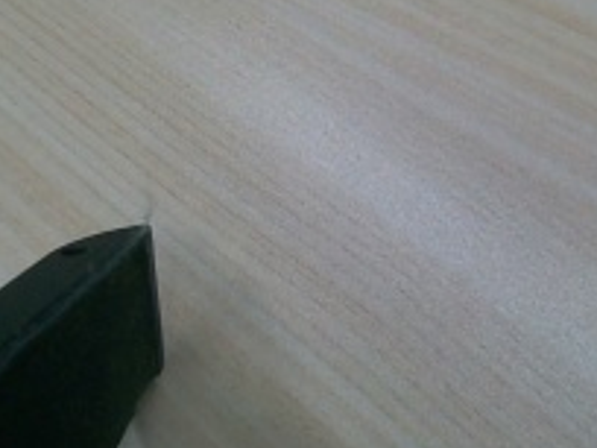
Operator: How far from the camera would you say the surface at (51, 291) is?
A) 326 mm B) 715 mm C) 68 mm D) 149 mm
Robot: C
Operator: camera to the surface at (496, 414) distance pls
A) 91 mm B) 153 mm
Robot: A
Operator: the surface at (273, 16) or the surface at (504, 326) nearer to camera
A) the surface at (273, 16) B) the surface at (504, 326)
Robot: B
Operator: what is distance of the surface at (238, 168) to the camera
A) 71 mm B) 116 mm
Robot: B
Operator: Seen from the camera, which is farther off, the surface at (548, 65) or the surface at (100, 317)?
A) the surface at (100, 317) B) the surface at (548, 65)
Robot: B
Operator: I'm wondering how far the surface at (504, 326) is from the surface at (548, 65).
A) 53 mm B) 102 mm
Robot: A
